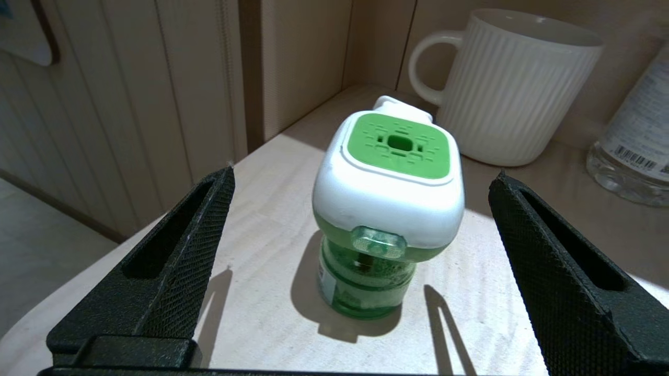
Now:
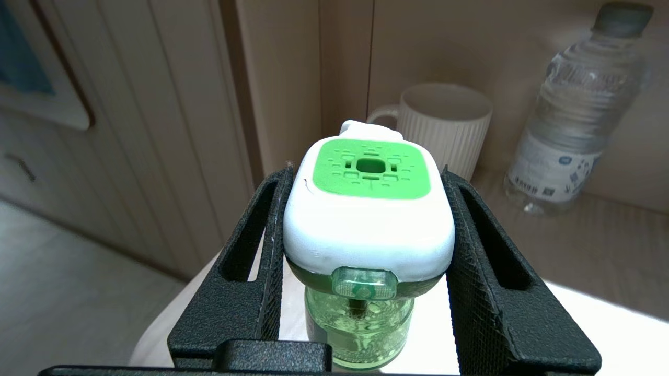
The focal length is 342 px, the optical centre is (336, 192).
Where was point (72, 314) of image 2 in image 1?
[13, 285]
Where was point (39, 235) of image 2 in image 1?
out of view
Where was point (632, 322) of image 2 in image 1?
out of view
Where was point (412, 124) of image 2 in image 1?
[489, 49]
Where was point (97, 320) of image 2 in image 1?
[43, 294]
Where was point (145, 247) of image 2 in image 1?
[109, 217]
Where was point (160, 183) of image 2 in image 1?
[132, 140]
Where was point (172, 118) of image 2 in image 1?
[152, 57]
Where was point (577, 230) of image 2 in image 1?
out of view
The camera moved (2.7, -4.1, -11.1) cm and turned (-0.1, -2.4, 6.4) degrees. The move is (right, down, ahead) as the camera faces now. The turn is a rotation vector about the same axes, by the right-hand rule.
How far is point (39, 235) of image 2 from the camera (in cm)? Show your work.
Same point in image 1: out of view, so can't triangulate
Depth by eye ≈ 135.6 cm
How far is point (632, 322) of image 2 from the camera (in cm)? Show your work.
Same point in image 1: out of view, so can't triangulate
Depth by eye ≈ 26.4 cm
